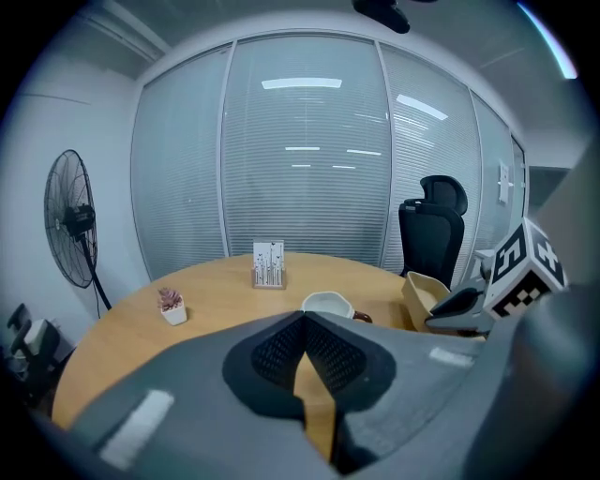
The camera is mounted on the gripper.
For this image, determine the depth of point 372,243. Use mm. The depth is 864 millimeters.
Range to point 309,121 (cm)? That's 65.5 centimeters.
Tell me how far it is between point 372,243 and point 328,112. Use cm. Straight line: 84.3 centimeters.
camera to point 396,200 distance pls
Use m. Roughly 0.772 meters.
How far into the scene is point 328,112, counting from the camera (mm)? Estimated at 634 millimeters.
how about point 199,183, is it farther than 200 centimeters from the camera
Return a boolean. False
